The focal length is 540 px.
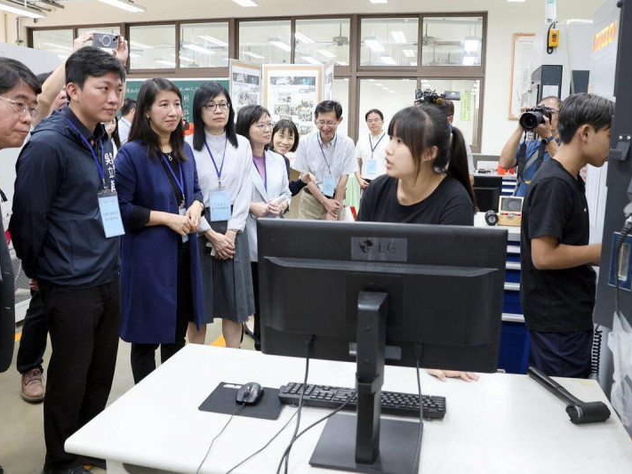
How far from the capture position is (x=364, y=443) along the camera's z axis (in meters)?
1.05

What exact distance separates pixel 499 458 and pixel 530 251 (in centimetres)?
86

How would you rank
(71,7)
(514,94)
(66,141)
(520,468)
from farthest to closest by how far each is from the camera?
(71,7) → (514,94) → (66,141) → (520,468)

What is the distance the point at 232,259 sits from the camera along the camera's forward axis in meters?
2.66

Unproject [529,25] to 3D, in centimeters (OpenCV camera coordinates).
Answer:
(288, -286, 729)

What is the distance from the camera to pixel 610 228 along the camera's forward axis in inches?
48.8

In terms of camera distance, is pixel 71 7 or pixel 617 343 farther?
pixel 71 7

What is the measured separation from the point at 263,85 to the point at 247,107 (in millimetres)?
2810

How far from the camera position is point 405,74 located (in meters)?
7.80

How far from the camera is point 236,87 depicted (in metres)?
5.39

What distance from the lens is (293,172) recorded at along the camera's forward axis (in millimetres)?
4793

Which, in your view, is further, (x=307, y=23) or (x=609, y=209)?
(x=307, y=23)

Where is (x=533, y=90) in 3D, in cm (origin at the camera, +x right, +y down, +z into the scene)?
(155, -104, 383)

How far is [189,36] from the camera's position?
28.1ft

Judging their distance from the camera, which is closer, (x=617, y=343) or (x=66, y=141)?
(x=617, y=343)

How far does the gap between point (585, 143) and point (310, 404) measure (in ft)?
3.77

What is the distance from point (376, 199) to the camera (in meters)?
1.78

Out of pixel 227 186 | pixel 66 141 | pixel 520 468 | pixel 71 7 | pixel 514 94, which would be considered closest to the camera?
pixel 520 468

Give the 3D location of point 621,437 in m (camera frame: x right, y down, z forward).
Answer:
(0.67, 0.44, 1.18)

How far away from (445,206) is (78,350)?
1.33 metres

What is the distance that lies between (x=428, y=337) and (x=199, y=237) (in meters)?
1.70

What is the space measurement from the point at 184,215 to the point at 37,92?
791 mm

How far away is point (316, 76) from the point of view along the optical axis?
220 inches
